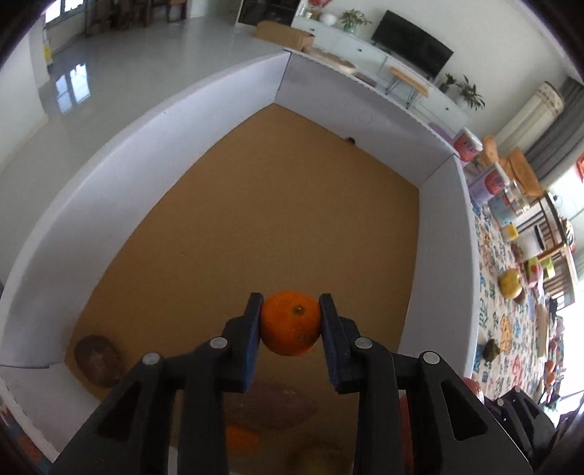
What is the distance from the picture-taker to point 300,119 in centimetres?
31.9

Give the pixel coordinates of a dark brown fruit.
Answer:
[97, 360]

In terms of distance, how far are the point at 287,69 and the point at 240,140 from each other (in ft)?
0.461

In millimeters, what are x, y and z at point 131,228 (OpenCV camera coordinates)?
(-146, -9, 169)

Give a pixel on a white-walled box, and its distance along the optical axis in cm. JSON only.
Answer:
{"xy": [109, 190], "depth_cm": 11.6}

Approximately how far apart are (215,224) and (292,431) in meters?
0.202

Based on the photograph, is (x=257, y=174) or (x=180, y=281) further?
(x=257, y=174)

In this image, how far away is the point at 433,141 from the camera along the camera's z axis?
266mm

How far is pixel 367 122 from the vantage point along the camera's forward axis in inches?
11.50

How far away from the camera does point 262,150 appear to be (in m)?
0.265

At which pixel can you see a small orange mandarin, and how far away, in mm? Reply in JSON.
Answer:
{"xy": [290, 322], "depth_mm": 98}

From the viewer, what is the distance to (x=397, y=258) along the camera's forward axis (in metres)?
0.257

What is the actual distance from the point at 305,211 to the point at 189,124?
14.8 cm

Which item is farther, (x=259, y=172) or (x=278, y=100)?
(x=278, y=100)

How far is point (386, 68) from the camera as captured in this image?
72.09 inches

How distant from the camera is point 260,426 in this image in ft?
0.397

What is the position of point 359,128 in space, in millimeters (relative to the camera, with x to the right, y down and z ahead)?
(103, -165, 306)

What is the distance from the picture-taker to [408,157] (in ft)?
1.003

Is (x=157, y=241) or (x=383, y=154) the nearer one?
(x=157, y=241)

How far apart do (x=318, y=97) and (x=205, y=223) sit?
0.805ft
